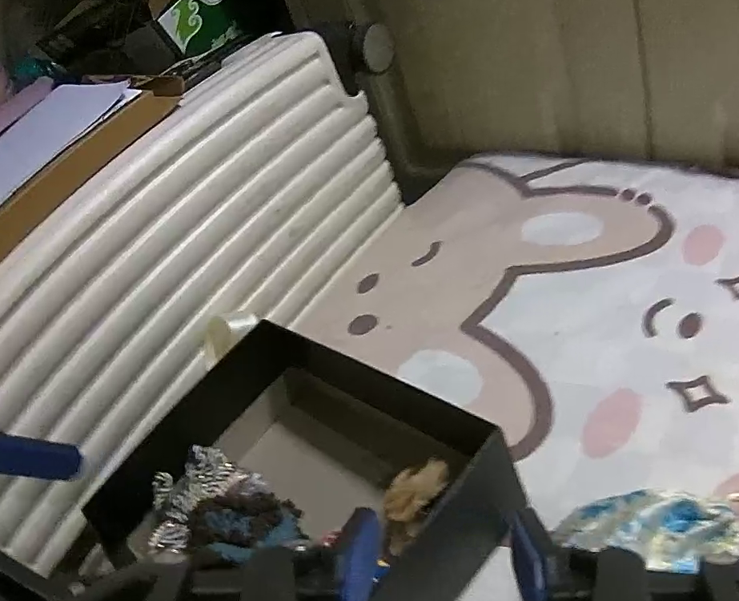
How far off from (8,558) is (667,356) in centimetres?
35.0

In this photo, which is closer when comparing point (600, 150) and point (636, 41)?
point (636, 41)

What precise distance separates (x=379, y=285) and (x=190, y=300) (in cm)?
15.6

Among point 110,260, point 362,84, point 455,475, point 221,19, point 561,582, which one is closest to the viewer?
point 561,582

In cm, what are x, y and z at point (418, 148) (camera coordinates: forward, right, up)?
(65.8, 5.2, 17.2)

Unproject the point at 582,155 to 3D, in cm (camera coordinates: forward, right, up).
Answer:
(54.2, 20.2, 14.5)

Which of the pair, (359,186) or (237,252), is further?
(359,186)

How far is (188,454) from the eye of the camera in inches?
14.39

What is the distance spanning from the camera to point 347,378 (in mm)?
353

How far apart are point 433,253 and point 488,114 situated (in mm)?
183

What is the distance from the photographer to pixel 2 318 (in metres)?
0.311

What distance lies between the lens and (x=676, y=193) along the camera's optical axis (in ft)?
1.436

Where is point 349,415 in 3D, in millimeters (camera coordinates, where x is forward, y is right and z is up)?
(380, -13, -74)

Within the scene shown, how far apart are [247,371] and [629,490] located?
0.250 m

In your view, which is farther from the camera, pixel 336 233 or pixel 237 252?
pixel 336 233

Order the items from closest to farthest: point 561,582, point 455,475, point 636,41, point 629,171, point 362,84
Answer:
1. point 561,582
2. point 455,475
3. point 636,41
4. point 629,171
5. point 362,84

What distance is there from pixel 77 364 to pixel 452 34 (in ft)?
1.429

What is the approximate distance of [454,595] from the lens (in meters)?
0.261

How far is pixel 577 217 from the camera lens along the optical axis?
0.461 m

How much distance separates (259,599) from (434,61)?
574 millimetres

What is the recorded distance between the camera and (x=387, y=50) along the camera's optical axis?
0.529m

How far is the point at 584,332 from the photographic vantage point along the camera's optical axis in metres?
0.368

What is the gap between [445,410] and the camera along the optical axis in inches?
11.12
